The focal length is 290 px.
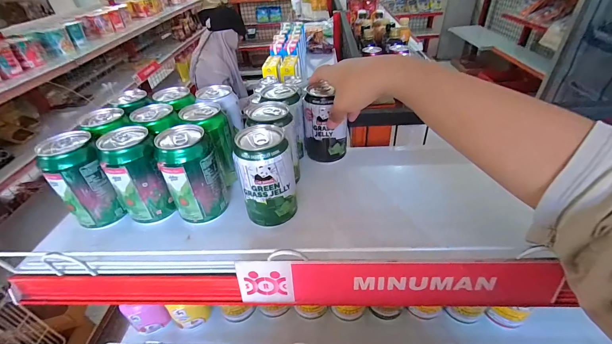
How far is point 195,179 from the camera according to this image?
34.0cm

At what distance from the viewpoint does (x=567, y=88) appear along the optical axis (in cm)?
150.1

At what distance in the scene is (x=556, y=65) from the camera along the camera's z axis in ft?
5.08

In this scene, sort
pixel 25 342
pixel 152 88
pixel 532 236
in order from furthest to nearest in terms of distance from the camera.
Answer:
pixel 152 88
pixel 25 342
pixel 532 236

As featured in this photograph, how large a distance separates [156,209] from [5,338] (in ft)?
3.16

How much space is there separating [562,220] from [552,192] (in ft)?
0.08

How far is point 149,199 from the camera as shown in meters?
0.35

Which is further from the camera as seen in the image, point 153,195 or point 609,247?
point 153,195

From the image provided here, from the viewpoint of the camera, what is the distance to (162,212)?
36.7cm

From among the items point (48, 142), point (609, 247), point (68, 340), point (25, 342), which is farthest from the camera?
point (68, 340)

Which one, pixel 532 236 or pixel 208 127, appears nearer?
pixel 532 236

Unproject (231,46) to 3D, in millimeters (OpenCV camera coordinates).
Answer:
(-433, -730, 1661)

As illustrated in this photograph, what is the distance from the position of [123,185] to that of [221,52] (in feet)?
5.03

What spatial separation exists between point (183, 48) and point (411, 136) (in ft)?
7.44

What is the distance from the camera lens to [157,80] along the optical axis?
2.37m

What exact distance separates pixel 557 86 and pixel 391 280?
1.89m

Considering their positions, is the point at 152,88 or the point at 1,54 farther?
the point at 152,88

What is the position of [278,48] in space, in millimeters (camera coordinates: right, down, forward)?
(-80, -358, 829)

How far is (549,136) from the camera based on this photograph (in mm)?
230

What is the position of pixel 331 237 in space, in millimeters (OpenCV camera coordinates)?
(31, 79, 346)

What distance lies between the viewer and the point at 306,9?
208.5 cm

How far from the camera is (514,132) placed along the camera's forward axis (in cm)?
24.7

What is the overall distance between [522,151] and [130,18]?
7.172ft
